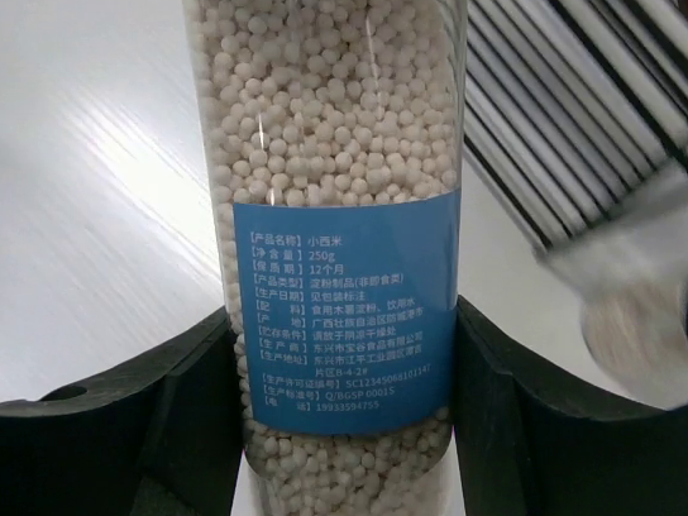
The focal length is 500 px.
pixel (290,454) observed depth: 107 mm
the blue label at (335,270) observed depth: 94 mm
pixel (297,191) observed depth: 92 mm
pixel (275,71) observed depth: 89 mm
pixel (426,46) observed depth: 92 mm
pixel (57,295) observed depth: 289 mm
